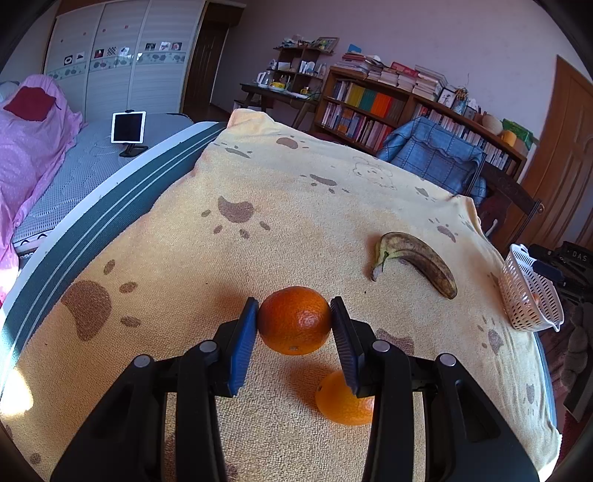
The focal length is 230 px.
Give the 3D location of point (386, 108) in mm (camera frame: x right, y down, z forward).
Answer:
(661, -983, 1346)

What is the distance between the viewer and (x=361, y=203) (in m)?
0.30

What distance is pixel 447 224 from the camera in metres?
0.37

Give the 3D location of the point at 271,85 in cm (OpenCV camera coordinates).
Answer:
(-22.1, -153.3, 181.2)

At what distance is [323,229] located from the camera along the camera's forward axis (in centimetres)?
24.7

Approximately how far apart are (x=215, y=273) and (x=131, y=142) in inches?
46.55

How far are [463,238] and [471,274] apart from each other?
104mm

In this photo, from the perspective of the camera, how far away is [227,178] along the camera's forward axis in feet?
0.86

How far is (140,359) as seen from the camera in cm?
6.1

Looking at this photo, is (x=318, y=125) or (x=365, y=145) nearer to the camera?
(x=365, y=145)

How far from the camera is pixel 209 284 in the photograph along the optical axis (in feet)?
0.52

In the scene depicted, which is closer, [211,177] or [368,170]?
[211,177]

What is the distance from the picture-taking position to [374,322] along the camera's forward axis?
0.18 m

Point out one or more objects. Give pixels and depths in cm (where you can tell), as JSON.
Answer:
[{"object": "orange", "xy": [295, 321], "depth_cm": 10.0}, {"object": "basket", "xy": [528, 297]}]

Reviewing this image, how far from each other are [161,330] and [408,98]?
1.62 m

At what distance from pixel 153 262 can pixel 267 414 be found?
0.436ft

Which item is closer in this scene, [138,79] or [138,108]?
[138,79]

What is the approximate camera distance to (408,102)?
3.678 ft
